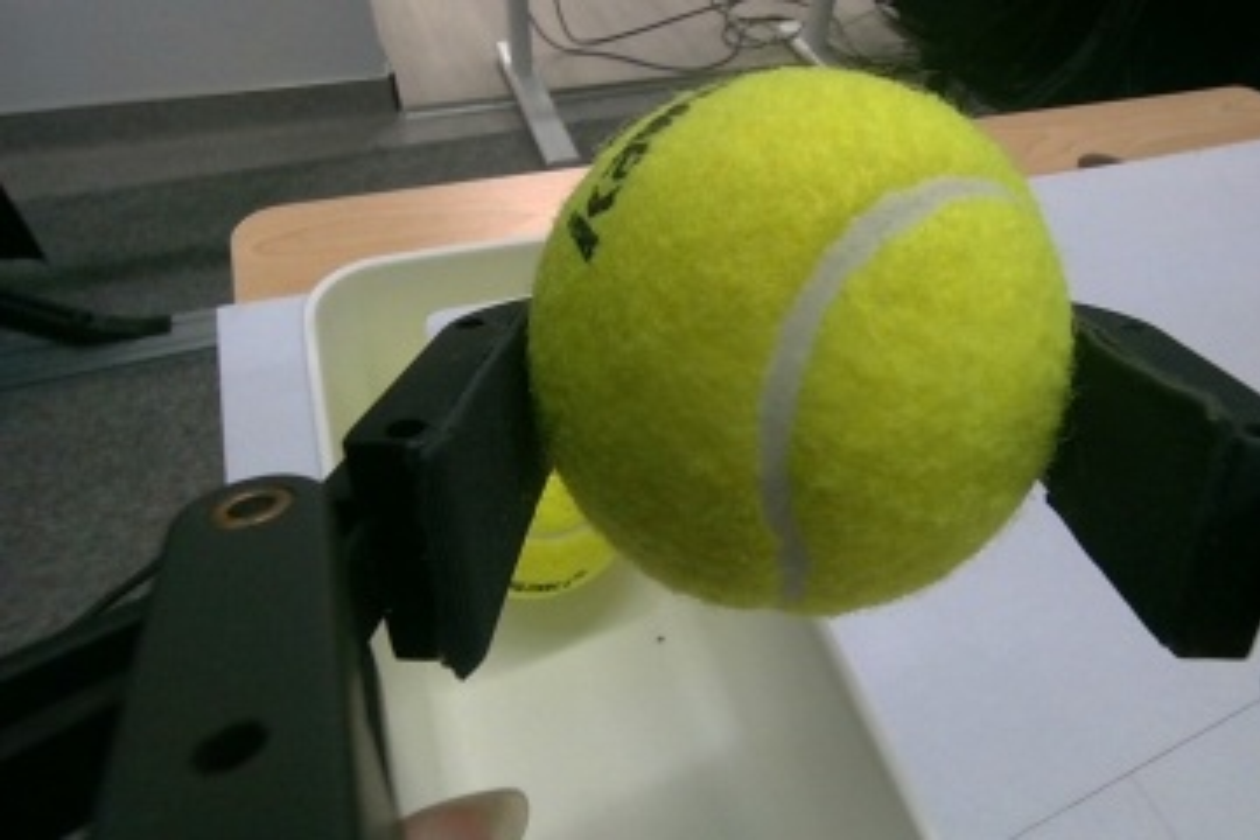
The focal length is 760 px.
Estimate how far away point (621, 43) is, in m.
2.056
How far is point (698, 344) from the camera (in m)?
0.079
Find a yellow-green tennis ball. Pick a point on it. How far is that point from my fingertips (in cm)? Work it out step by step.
Where the fingertips would meet: pixel (775, 387), depth: about 10.8 cm
Yellow-green tennis ball: pixel (799, 309), depth: about 7.7 cm
Ahead = object depth - fingertip depth = 7.7 - 10.8 = -3.1 cm
Right of the fingertips: about 0.1 cm
Down from the fingertips: about -0.7 cm
Distance = sqrt(ahead^2 + right^2 + down^2) = sqrt((-3.1)^2 + 0.1^2 + (-0.7)^2) = 3.2 cm
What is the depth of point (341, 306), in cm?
22.0
